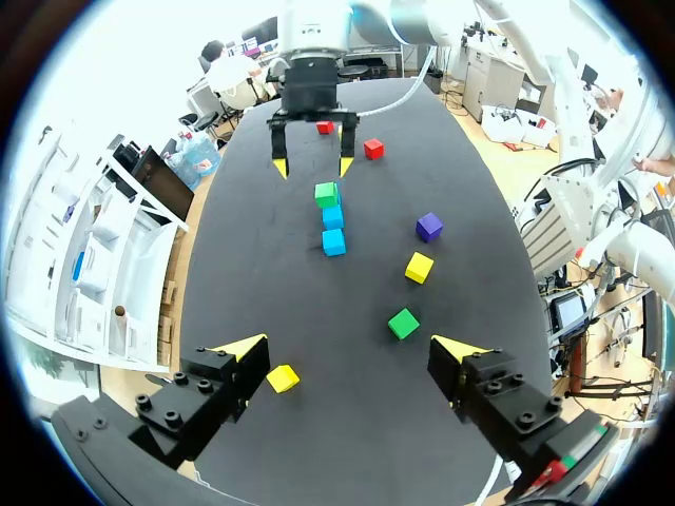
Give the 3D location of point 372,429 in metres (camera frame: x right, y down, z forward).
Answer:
(0.035, 0.245, 0.247)

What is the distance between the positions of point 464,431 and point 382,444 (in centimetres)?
12.4

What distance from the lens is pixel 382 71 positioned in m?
1.886

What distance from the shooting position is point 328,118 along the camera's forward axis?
0.890ft

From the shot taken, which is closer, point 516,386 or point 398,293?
point 516,386

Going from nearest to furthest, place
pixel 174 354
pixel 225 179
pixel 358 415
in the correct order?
pixel 358 415, pixel 225 179, pixel 174 354

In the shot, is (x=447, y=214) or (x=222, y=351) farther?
(x=447, y=214)

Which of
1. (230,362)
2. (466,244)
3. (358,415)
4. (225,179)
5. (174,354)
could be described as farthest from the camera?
(174,354)

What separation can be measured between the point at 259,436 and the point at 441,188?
554mm

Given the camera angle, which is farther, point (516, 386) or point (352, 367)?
point (352, 367)

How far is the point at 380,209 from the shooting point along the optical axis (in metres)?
0.386

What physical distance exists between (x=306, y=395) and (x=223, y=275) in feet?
0.885

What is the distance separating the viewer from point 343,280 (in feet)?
1.130

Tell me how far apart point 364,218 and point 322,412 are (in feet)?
1.063

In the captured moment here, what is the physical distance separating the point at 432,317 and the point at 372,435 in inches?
7.81

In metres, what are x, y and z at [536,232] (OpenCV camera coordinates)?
(0.623, -0.085, 0.537)

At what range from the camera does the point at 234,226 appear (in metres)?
0.428

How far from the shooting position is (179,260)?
1394 millimetres

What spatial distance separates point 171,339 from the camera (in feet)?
3.730

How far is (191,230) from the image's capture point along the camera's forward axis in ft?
4.913

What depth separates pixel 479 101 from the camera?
1356 millimetres

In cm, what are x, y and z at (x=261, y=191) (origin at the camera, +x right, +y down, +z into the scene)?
(-19.5, -14.9, 45.5)

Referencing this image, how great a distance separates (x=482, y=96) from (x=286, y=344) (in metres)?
2.212
